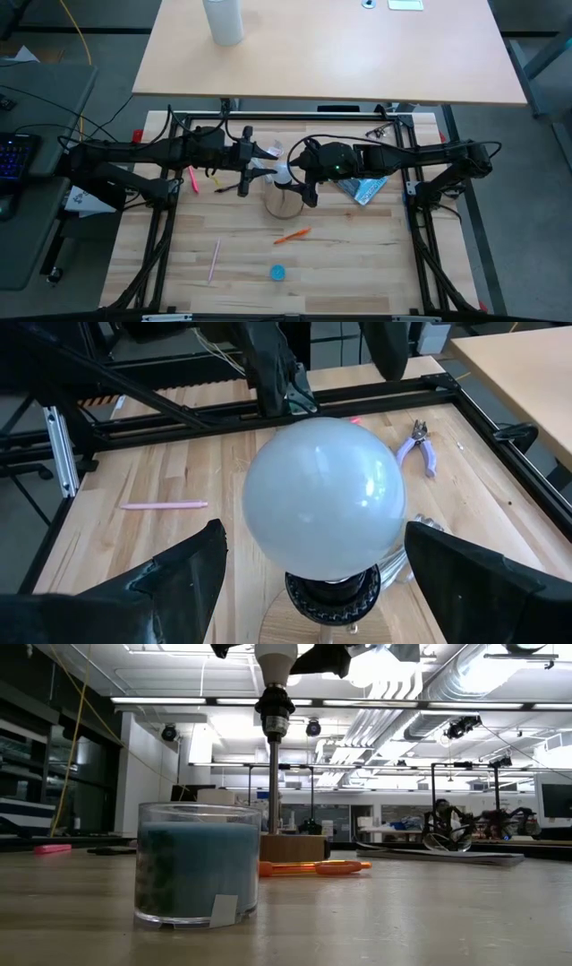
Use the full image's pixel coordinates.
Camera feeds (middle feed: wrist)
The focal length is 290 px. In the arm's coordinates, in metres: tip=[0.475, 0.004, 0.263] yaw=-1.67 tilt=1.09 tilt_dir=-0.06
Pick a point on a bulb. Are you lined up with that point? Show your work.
Bulb: at (323, 497)
Going straight down, the gripper lands at: (318, 533)
Gap right in the picture ≈ 0.001 m
Gap up in the picture ≈ -0.001 m
Picture right, in the arm's axes = (cos(yaw), sin(yaw)) = (cos(-1.67), sin(-1.67)) = (-0.099, -0.995)
Picture up, in the arm's axes = (-sin(yaw), cos(yaw)) = (0.995, -0.099)
Move = gap right * picture right + gap up * picture up = 0.001 * (-0.099, -0.995) + (-0.001) * (0.995, -0.099) = (-0.001, -0.001) m
Target = tip + move = (0.475, 0.004) + (-0.001, -0.001) = (0.474, 0.003) m
Length of the move = sqrt((-0.001)^2 + (-0.001)^2) = 0.001 m
Lined up (within 0.02 m)? 0.001 < 0.02, so yes
